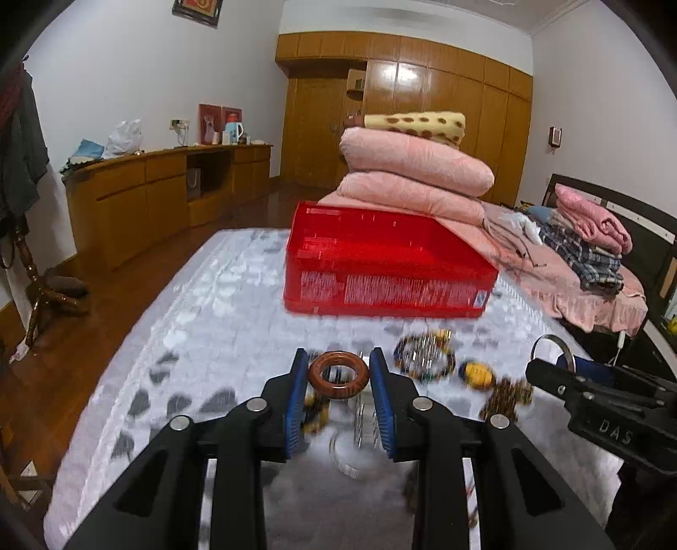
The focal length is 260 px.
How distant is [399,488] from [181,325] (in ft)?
0.767

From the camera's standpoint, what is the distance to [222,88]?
191.2 centimetres

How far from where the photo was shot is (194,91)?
157.7 cm

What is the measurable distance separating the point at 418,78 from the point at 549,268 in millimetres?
3055

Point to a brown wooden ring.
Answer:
(338, 374)

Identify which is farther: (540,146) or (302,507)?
(540,146)

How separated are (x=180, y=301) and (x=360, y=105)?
3.706 metres

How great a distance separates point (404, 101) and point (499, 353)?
3.453m

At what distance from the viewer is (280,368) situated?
0.200 metres

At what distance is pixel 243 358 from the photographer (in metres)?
0.203

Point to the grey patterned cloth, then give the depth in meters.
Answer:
(203, 321), 0.233 meters

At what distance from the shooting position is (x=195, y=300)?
0.851ft

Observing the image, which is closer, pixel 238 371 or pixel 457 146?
pixel 238 371

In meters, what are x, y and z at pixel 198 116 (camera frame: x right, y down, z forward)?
(-1.326, -1.625, 1.793)

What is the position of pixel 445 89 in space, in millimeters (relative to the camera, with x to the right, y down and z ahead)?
(1356, -2527, 2383)

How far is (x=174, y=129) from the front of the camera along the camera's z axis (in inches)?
62.09

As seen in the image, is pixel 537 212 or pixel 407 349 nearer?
pixel 407 349

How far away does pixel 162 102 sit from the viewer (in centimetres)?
131.4

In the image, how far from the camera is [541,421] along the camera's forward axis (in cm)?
15.7
